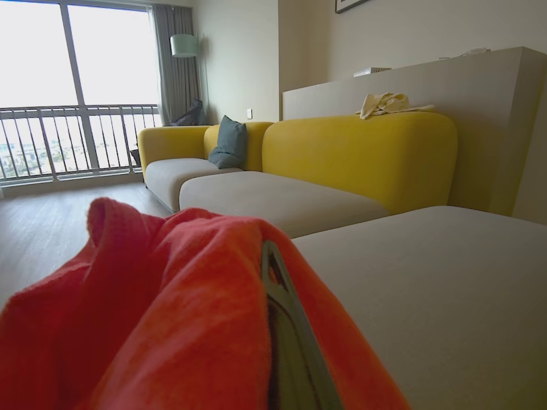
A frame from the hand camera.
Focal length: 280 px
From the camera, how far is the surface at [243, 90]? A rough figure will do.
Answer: 243 centimeters.
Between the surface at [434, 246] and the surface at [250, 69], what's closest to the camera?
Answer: The surface at [434, 246].
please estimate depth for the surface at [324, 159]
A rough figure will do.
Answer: 135 centimeters.
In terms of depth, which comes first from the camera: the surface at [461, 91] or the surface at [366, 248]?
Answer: The surface at [366, 248].
